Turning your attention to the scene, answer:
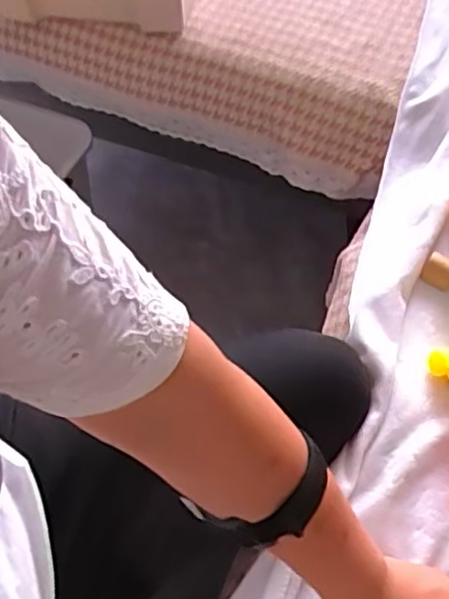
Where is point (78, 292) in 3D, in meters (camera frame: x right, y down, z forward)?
(-0.061, -0.004, 0.278)

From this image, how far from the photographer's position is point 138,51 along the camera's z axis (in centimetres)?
87.5

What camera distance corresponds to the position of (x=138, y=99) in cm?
89.7

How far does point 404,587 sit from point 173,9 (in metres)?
0.714

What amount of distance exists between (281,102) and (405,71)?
0.550 ft

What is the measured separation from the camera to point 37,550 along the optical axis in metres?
0.469

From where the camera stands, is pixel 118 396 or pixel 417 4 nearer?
pixel 118 396

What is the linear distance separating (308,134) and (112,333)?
0.607m

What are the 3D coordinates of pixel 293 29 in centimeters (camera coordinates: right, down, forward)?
(9.2, -36.3, 83.5)

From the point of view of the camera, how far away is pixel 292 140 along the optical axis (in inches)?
33.17

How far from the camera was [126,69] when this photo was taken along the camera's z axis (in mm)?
878

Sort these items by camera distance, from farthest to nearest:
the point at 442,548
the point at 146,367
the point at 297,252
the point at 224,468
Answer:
the point at 297,252 → the point at 442,548 → the point at 224,468 → the point at 146,367

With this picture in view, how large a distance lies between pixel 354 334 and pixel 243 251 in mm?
553

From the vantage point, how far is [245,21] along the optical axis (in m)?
0.855

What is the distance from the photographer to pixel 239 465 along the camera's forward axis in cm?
36.5

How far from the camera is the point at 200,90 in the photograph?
86.5 cm

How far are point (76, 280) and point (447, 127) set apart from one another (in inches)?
24.39

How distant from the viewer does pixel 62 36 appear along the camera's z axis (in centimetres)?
87.2

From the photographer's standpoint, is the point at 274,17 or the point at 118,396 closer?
the point at 118,396

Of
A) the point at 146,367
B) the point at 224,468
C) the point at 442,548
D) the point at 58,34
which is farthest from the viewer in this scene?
the point at 58,34

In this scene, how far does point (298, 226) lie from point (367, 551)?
2.721 ft

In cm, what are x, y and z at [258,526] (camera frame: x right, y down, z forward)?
(2.1, 13.4, 39.4)

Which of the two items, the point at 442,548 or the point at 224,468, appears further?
the point at 442,548
